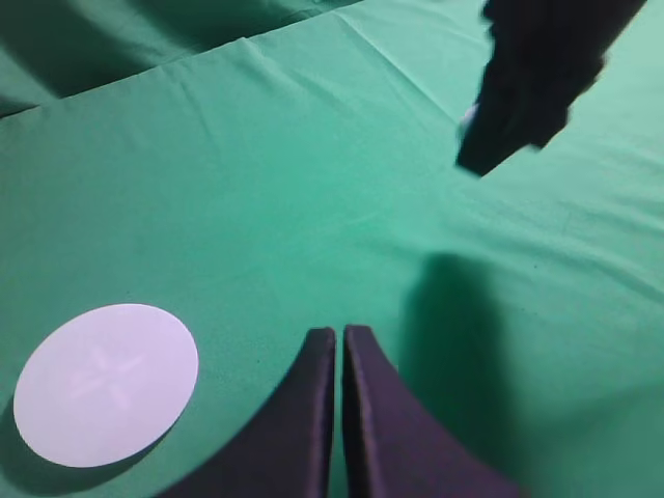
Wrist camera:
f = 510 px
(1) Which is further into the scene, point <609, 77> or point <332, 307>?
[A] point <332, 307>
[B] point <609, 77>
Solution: B
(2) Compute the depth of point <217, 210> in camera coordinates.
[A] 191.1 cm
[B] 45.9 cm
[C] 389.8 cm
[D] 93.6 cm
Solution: B
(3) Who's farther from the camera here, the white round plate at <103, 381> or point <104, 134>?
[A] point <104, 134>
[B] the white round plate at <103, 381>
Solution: A
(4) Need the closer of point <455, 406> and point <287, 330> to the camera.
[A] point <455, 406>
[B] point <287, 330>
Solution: A
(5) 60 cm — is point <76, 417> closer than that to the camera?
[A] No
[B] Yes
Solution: B
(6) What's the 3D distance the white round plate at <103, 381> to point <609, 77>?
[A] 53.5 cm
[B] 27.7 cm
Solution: A
